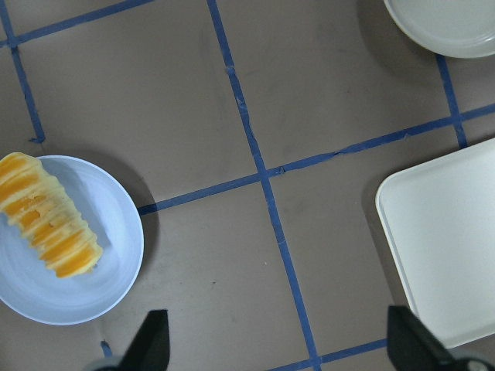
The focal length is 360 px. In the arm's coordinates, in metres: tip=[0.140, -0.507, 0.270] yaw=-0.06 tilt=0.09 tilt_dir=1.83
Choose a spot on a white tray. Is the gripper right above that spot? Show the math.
White tray: at (435, 205)
Going straight down, the gripper lands at: (267, 232)
Gap right in the image ≈ 0.202 m
Gap up in the image ≈ 0.029 m
Image right, in the arm's axes = (cos(yaw), sin(yaw)) = (cos(-0.06), sin(-0.06)) = (0.998, -0.060)
Image up, in the arm's axes = (-sin(yaw), cos(yaw)) = (0.060, 0.998)
Move = gap right · image right + gap up · image up = 0.202 · (0.998, -0.060) + 0.029 · (0.060, 0.998) = (0.203, 0.017) m
Goal = tip + move = (0.140, -0.507) + (0.203, 0.017) = (0.343, -0.490) m
Length of the move = √(0.203² + 0.017²) = 0.204 m
Lined up (within 0.02 m)? 0.204 ≥ 0.02, so no
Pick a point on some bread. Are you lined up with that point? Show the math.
Bread: at (35, 201)
Going straight down, the gripper lands at: (267, 232)
Gap right in the image ≈ -0.248 m
Gap up in the image ≈ 0.045 m
Image right, in the arm's axes = (cos(yaw), sin(yaw)) = (cos(-0.06), sin(-0.06)) = (0.998, -0.060)
Image up, in the arm's axes = (-sin(yaw), cos(yaw)) = (0.060, 0.998)
Move = gap right · image right + gap up · image up = -0.248 · (0.998, -0.060) + 0.045 · (0.060, 0.998) = (-0.245, 0.060) m
Goal = tip + move = (0.140, -0.507) + (-0.245, 0.060) = (-0.105, -0.447) m
Length of the move = √((-0.245)² + 0.060²) = 0.252 m
Lined up (within 0.02 m)? 0.252 ≥ 0.02, so no
